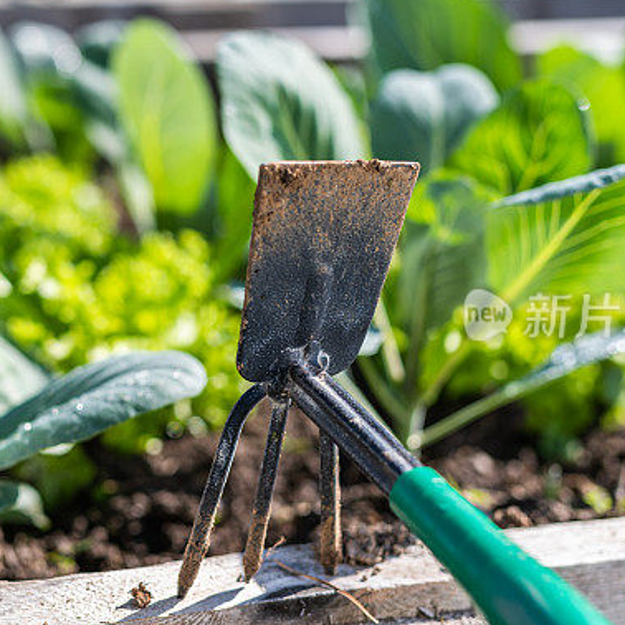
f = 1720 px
measured depth of the metal tool shaft near column 349, row 427 (centimeters) ... 66.1
the metal tool shaft near column 349, row 427 width across (centimeters) ... 1.7
depth order the metal fork tine near column 215, row 486 vs the bok choy plant near column 460, row 207 - farther ... bok choy plant
